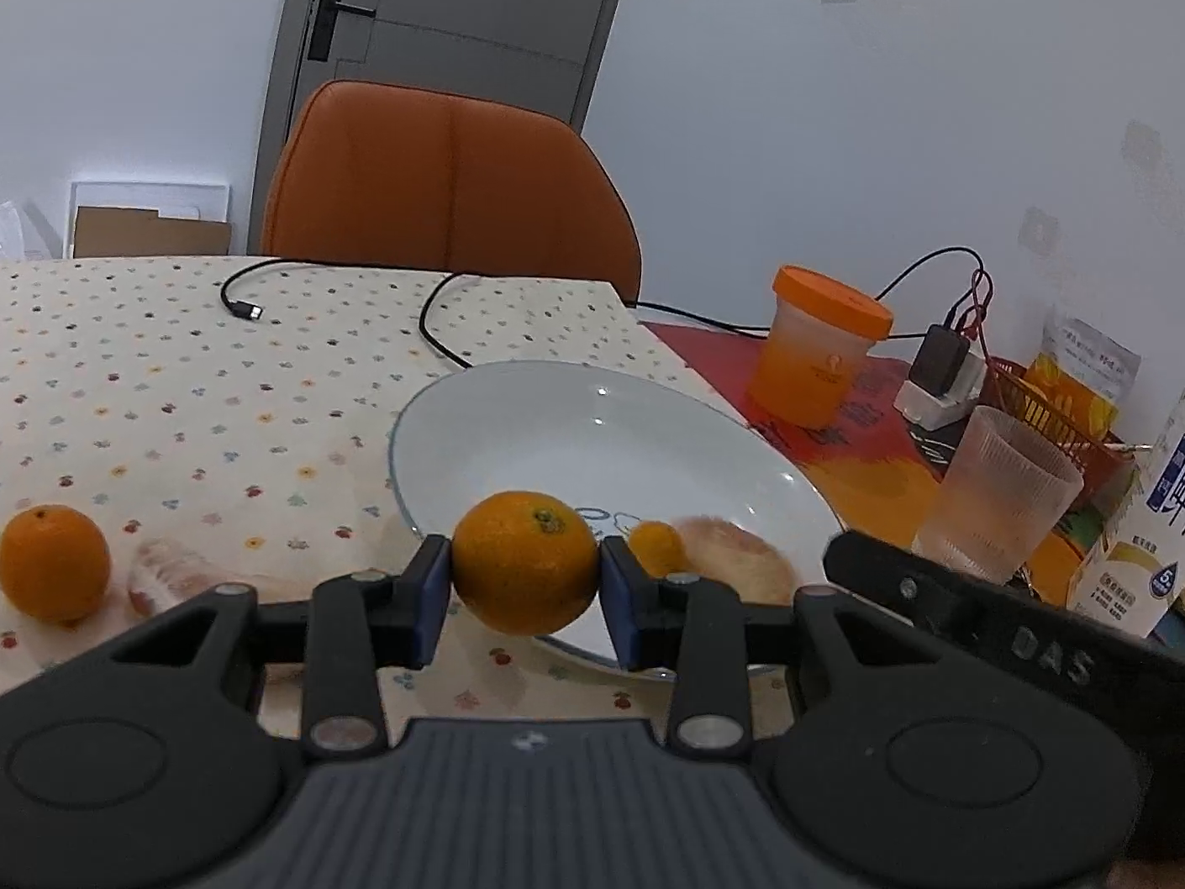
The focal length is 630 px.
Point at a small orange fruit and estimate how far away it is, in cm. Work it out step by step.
Position in the image: (523, 552)
Opposite edges: (525, 491), (525, 634)
Span in the image = 634 - 491 = 143 px
Physical span ≈ 3.2 cm
Depth = focal length * physical span / span in the image = 630 * 3.2 / 143 = 14.1 cm
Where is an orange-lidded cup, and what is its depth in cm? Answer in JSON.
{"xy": [826, 324], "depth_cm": 42.3}
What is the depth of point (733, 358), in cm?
56.2
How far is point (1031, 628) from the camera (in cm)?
9.6
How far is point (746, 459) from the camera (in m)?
0.320
